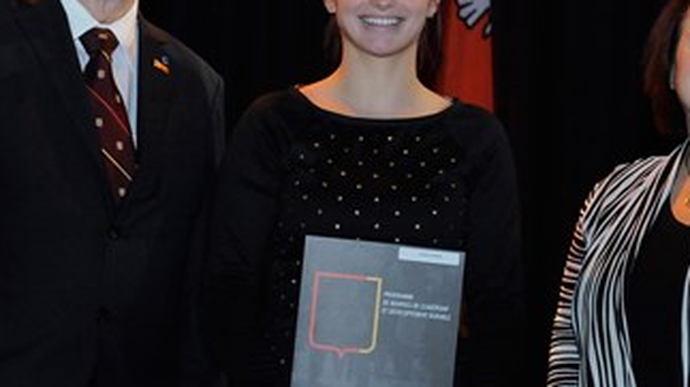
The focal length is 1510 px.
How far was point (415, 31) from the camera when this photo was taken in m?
3.15

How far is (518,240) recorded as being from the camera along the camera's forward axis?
3.12m

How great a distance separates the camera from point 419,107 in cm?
314

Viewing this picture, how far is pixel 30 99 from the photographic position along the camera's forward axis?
289 centimetres

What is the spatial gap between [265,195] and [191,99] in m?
0.29

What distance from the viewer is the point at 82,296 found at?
288cm

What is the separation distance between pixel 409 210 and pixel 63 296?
0.70 m

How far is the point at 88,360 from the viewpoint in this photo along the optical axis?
9.48 feet

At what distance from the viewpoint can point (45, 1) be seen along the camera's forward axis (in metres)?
3.01

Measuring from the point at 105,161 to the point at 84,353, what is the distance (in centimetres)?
37

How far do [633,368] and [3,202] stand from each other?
1254mm

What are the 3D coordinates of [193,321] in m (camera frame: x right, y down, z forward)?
(-0.31, 0.26, 3.13)

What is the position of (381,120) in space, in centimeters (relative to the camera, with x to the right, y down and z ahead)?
(7, -15, 310)

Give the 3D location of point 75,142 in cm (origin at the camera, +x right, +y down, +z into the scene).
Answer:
(-51, -10, 289)

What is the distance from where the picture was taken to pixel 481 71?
5138 millimetres

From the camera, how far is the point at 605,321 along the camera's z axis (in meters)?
3.02

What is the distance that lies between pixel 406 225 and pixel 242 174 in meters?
0.35

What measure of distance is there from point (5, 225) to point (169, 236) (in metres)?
0.34
